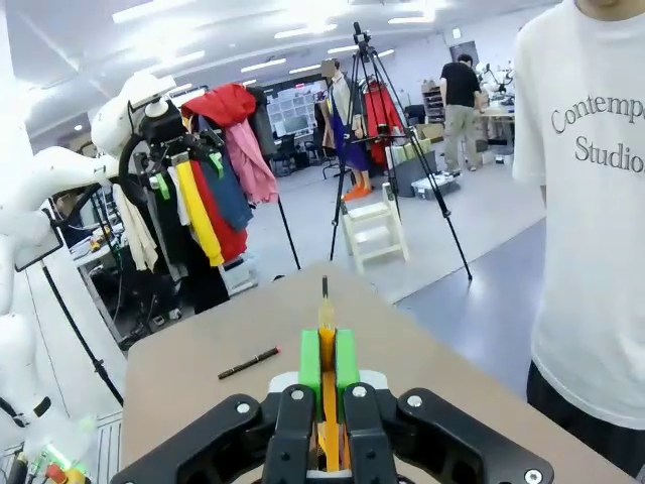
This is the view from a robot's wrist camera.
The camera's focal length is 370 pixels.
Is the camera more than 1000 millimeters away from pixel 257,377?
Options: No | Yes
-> No
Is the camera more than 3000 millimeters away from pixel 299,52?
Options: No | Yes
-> Yes
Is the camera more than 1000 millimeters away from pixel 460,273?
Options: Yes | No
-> Yes
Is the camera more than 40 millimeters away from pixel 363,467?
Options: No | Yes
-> Yes
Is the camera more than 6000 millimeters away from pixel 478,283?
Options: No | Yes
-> No
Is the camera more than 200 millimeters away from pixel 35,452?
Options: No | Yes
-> Yes
